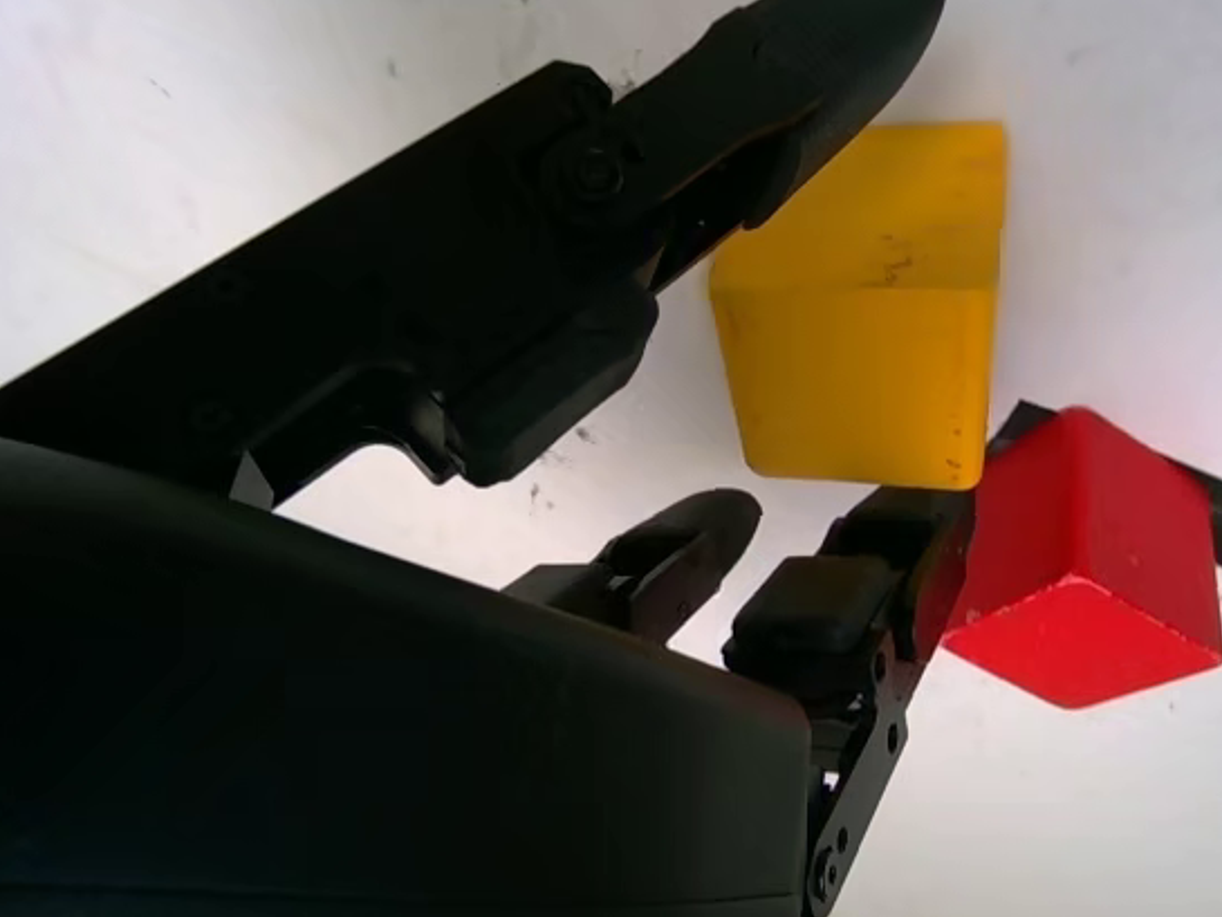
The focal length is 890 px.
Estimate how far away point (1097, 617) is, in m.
0.19
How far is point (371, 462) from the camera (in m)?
0.31
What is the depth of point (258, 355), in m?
0.07
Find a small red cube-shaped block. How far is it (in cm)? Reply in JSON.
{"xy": [1086, 604], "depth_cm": 18.8}
